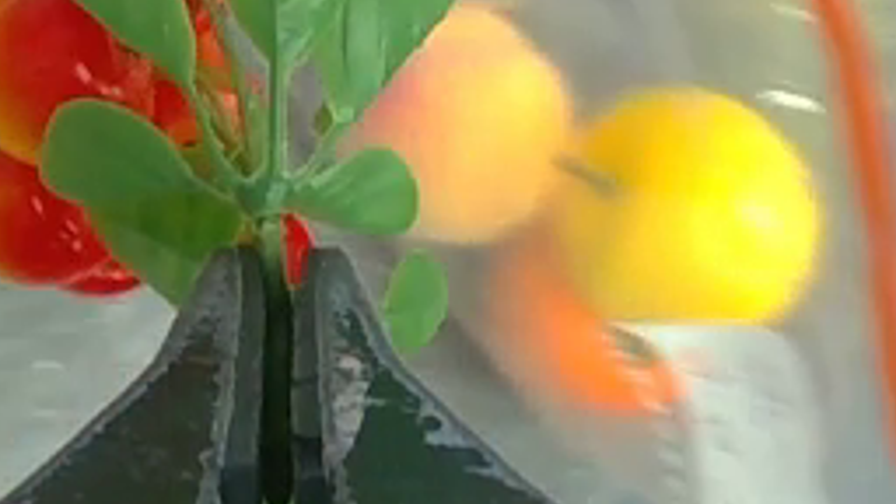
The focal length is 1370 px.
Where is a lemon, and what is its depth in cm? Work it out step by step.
Position in the image: (687, 218)
Edge pixels: (554, 201), (817, 209)
Size in pixels = √((817 − 554)² + (209 − 201)²) = 263 px
Actual size ≈ 7.9 cm
Depth = focal length × actual size / size in pixels = 1370 × 7.9 / 263 = 41.2 cm
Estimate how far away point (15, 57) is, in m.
0.173
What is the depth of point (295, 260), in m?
0.149
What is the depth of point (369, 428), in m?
0.093
